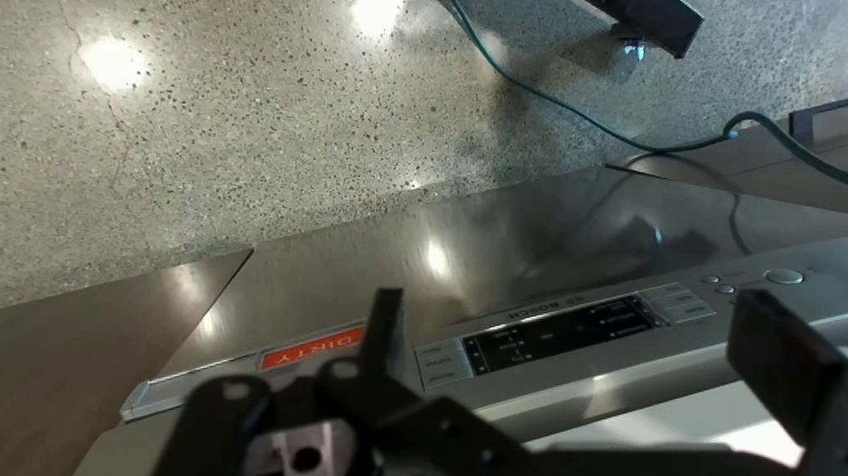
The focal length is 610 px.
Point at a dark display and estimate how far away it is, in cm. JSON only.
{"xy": [536, 339], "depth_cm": 36.8}
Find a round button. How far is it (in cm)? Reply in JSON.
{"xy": [779, 275], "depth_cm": 38.8}
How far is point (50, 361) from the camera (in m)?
0.60
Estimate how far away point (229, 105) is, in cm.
100.6
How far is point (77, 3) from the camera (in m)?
0.94
